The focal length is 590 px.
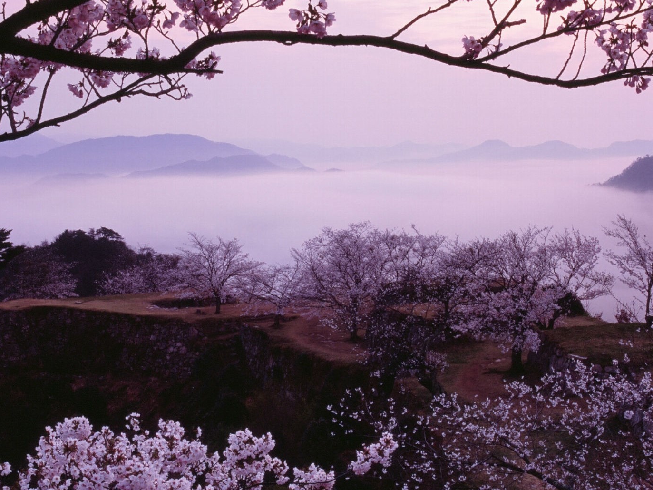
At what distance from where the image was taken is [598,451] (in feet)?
48.4

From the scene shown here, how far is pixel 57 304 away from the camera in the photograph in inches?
1318

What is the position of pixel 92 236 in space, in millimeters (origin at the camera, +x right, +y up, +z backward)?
(-21909, 670, -57245)

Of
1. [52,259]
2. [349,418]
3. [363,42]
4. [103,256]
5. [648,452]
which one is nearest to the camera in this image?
[363,42]

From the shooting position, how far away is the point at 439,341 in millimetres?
25805

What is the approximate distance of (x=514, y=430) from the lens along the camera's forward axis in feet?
40.1

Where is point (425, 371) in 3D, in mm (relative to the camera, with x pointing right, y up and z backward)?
(3544, -4519, -20598)

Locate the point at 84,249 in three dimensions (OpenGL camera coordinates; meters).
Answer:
(-22.14, -0.49, -55.80)

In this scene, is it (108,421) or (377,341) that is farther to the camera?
(108,421)

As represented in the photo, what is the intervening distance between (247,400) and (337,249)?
27.5 feet

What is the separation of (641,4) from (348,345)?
22472mm

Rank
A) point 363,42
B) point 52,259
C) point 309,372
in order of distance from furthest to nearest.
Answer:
point 52,259, point 309,372, point 363,42

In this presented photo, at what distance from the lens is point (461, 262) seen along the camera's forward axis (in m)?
27.0

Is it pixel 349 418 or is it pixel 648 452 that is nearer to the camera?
pixel 648 452

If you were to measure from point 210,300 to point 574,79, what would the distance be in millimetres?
34884

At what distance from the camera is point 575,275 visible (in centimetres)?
2683

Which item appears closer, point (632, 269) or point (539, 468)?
point (539, 468)

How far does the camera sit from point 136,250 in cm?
5816

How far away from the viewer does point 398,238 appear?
2954cm

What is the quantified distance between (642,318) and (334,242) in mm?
15799

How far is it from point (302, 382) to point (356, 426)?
16.6 ft

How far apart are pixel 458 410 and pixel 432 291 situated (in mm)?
11867

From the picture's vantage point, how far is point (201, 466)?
6996 millimetres
